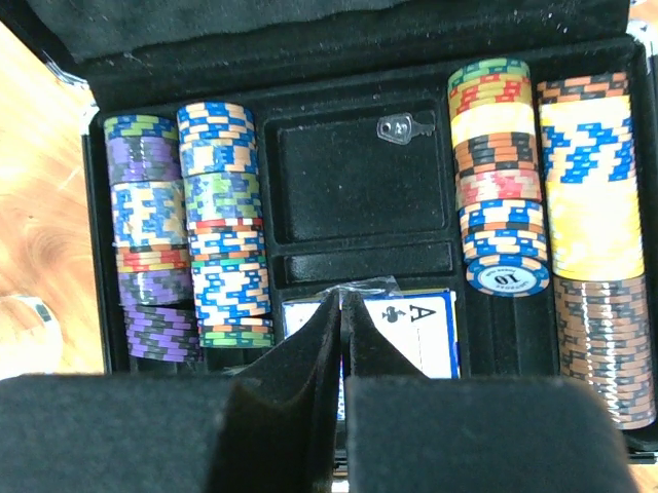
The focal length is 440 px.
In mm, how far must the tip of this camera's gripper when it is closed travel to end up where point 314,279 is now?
109

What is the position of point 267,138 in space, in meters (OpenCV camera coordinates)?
(-0.033, -0.060, 0.247)

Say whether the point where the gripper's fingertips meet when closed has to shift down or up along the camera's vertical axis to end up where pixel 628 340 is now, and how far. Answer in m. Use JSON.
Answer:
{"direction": "down", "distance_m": 0.024}

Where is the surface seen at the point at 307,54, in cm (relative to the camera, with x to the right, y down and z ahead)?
(-1.0, -9.6, 22.1)

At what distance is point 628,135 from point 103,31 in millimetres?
261

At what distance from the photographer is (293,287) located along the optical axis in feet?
0.807

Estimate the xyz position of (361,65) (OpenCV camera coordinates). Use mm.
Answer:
(17, -91, 219)

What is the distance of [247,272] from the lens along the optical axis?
0.758 ft

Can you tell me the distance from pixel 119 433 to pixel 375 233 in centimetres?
22.1

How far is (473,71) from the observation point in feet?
0.654

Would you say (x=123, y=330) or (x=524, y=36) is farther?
(x=123, y=330)

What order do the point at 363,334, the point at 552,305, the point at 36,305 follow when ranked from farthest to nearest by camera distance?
the point at 36,305 > the point at 552,305 > the point at 363,334

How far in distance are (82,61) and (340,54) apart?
140 millimetres

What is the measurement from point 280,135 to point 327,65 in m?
0.053

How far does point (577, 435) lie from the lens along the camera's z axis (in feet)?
0.099

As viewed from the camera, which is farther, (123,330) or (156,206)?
(123,330)

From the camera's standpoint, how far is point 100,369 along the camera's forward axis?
0.301 meters

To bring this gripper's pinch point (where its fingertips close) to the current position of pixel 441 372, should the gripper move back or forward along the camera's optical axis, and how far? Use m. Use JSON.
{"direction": "forward", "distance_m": 0.072}

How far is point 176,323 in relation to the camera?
24.2 cm

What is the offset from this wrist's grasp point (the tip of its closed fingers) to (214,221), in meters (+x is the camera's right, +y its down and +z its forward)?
(-0.063, -0.031, 0.078)

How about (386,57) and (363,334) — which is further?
(386,57)

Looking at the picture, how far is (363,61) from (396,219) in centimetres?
8.5

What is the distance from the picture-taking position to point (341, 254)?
253 mm

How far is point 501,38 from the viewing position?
201mm

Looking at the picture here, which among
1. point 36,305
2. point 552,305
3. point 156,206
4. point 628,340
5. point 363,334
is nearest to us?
point 363,334

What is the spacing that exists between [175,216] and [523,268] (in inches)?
7.13

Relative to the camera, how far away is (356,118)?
24.7cm
